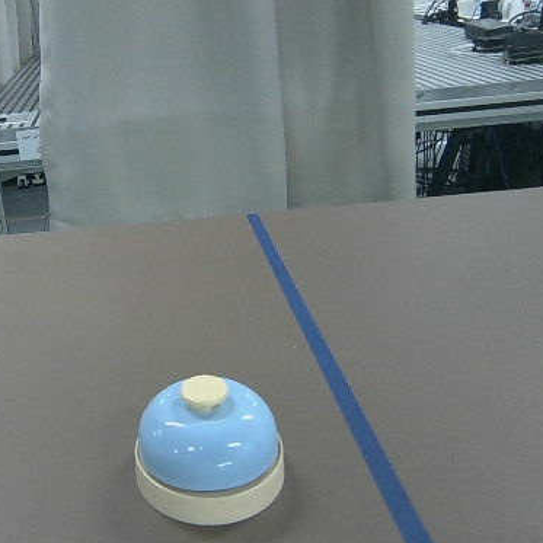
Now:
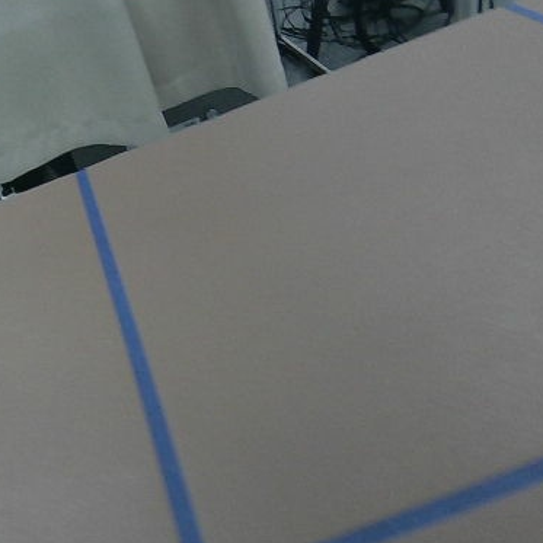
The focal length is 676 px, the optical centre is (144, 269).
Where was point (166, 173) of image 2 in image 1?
[341, 229]
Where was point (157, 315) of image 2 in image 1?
[338, 328]
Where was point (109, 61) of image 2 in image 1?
[253, 166]
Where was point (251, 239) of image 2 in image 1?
[439, 289]
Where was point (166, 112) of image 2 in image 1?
hidden
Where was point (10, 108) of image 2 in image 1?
[146, 185]
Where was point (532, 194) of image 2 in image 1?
out of view
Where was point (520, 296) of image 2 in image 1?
out of view
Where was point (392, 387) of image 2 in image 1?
out of view
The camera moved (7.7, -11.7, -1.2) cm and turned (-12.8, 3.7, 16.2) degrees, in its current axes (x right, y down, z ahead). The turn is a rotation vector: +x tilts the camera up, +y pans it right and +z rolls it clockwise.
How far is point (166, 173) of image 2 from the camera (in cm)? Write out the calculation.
Match in image 1: (341, 229)
Lens distortion: small
Corrected for the turn = (341, 229) rotated by (12.8, -3.7, -16.2) degrees = (262, 27)
Shift in y = 27 − 173 = -146 px
Pixels from centre = 27 − 269 = -242 px
Depth = (focal length × move down − pixels from centre × move ahead) / shift = (676 × (-11.7) − (-242) × (-1.2)) / (-146) = (-7909.2 − 290.4) / (-146) = -8199.6 / (-146) = 56.2 cm
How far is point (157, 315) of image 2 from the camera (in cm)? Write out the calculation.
Match in image 1: (338, 328)
Lens distortion: small
Corrected for the turn = (338, 328) rotated by (12.8, -3.7, -16.2) degrees = (282, 128)
Shift in y = 128 − 315 = -187 px
Pixels from centre = 128 − 269 = -141 px
Depth = (focal length × move down − pixels from centre × move ahead) / shift = (676 × (-11.7) − (-141) × (-1.2)) / (-187) = (-7909.2 − 169.2) / (-187) = -8078.4 / (-187) = 43.2 cm
